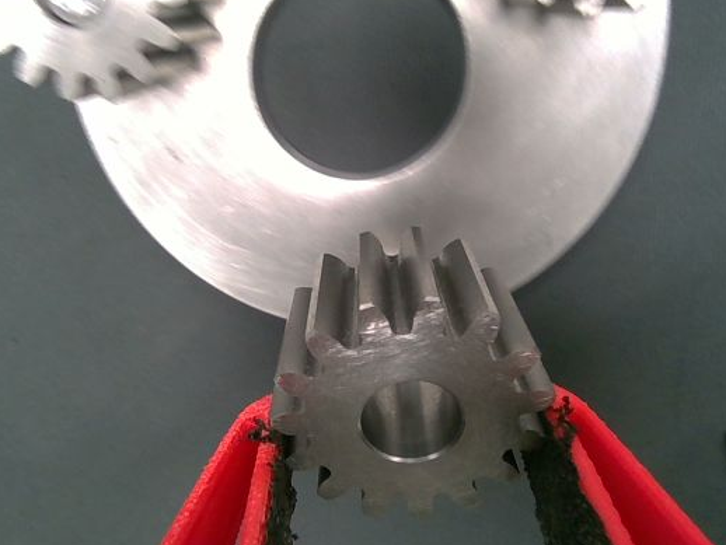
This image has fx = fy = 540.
camera-to-spot at (349, 80) distance: 5.0 inches
camera-to-spot at (447, 184) distance: 5.2 inches
camera-to-spot at (680, 45) distance: 4.8 inches
camera-to-spot at (509, 84) distance: 4.7 inches
camera-to-spot at (231, 359) distance: 6.5 inches
